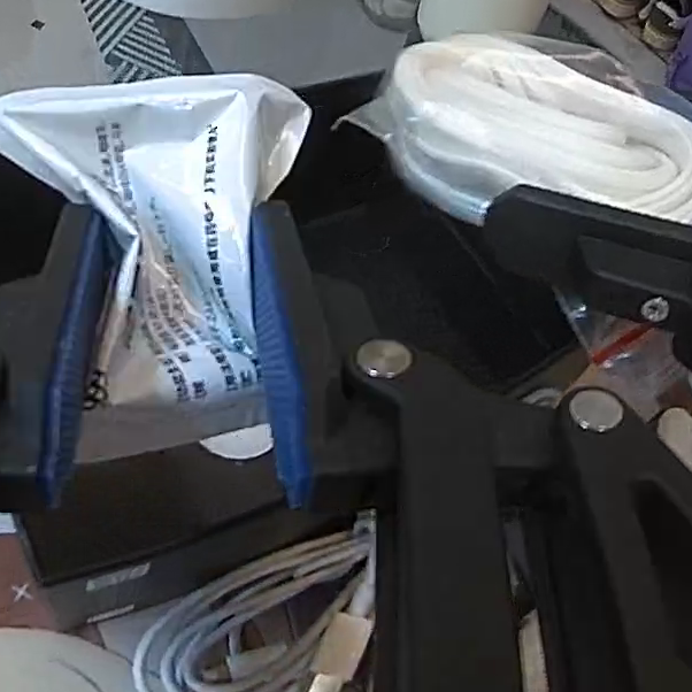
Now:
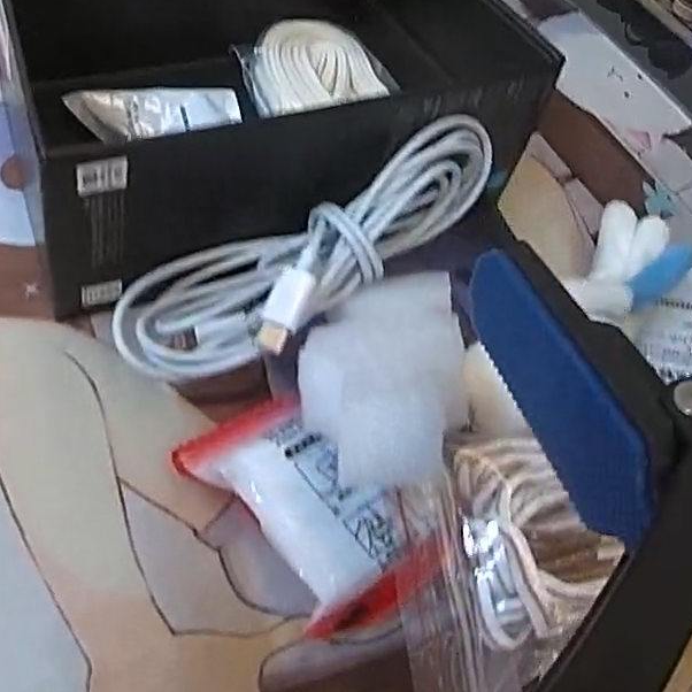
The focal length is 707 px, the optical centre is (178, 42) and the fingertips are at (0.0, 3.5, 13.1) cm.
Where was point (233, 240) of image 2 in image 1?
[267, 552]
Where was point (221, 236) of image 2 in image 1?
[253, 542]
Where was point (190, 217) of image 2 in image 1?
[212, 522]
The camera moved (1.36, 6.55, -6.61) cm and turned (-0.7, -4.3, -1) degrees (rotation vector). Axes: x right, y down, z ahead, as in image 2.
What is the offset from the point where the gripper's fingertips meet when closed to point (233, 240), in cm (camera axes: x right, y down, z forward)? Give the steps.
In image 1: (267, 552)
Lens distortion: too large to triangulate
Depth ≈ 20.7 cm
Right of the camera ≈ 1.7 cm
Down from the camera ≈ 6.0 cm
From the fingertips = (right, down, depth) - fingertips = (1.7, 6.0, 20.7) - (0.0, 3.5, 13.1) = (1.7, 2.5, 7.6) cm
Between the fingers? no
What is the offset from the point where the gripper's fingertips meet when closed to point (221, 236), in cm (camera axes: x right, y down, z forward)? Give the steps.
In image 1: (253, 542)
Lens distortion: too large to triangulate
Depth ≈ 20.4 cm
Right of the camera ≈ 1.3 cm
Down from the camera ≈ 5.8 cm
From the fingertips = (right, down, depth) - fingertips = (1.3, 5.8, 20.4) - (0.0, 3.5, 13.1) = (1.3, 2.3, 7.3) cm
Between the fingers? no
